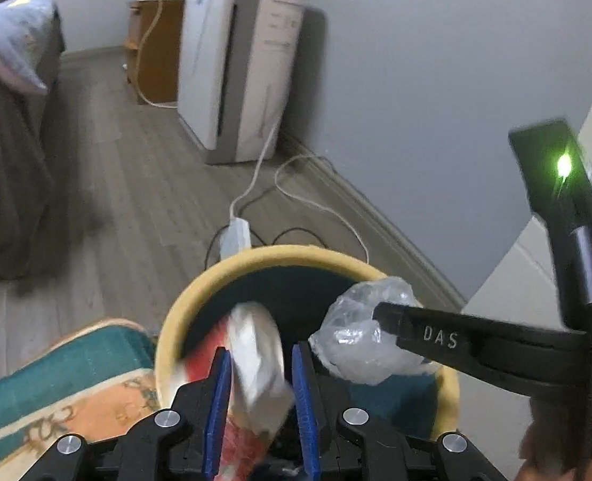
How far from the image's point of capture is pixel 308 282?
0.339 meters

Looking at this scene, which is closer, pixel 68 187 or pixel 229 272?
pixel 229 272

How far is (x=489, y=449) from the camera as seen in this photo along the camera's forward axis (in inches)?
15.92

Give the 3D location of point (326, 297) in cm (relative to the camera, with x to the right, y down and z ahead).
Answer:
(3.3, 6.1, 35.1)

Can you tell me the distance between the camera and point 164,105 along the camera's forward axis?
1274 millimetres

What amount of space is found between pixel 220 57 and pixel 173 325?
74.9 centimetres

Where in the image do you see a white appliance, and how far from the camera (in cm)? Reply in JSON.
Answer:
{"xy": [232, 66], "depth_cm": 76.6}

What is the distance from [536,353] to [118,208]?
0.815m

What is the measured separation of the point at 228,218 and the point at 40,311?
18.35 inches

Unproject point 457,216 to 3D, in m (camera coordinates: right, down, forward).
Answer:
(0.330, -0.055, 0.615)

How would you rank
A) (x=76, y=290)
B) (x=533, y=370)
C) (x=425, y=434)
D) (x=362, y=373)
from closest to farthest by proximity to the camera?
(x=533, y=370) → (x=362, y=373) → (x=425, y=434) → (x=76, y=290)

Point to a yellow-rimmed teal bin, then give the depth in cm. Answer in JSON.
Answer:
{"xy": [290, 256], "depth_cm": 32.3}

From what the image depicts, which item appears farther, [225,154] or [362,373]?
[225,154]

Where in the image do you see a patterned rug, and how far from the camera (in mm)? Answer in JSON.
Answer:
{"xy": [50, 429], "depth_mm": 157}

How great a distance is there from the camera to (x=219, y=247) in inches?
26.90

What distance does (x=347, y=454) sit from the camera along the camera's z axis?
0.215ft

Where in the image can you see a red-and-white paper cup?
[258,370]

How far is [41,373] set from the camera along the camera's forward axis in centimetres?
18.4

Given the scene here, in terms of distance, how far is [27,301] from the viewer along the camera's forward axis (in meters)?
0.459

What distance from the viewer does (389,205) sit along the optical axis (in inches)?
30.28
